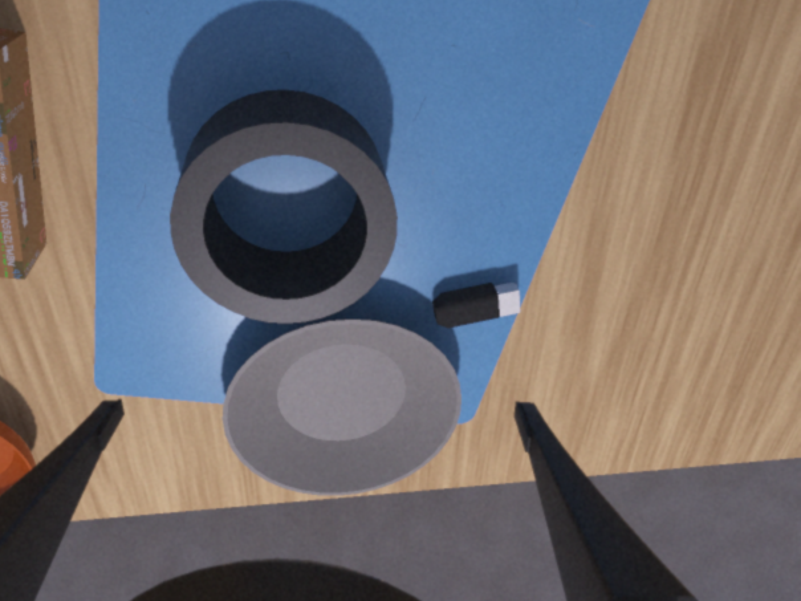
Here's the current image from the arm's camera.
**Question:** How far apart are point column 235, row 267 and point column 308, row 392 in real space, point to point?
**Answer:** Roughly 12.2 centimetres

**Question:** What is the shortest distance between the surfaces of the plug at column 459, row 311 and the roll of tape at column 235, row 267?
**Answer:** Roughly 5.9 centimetres

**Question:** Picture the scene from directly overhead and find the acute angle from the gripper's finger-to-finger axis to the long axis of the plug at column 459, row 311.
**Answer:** Roughly 10°

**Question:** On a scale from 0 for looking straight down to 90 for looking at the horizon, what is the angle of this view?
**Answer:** Roughly 36°

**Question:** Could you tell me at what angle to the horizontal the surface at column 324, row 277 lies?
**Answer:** Roughly 90°

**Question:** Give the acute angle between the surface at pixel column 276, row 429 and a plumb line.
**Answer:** Roughly 61°

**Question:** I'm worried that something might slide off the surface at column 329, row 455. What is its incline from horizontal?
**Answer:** Roughly 30°

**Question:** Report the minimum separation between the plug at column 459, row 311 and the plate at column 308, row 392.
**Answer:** Roughly 1.3 centimetres

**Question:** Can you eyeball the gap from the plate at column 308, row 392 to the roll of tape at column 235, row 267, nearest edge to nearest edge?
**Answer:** Roughly 2.1 centimetres

